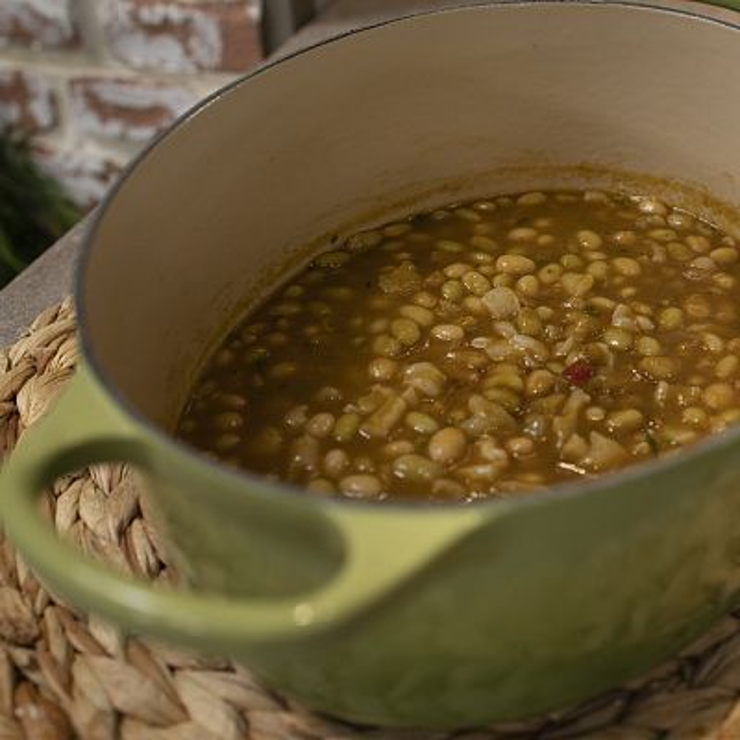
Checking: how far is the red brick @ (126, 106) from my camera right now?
127 cm
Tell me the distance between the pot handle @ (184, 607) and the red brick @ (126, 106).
74 cm
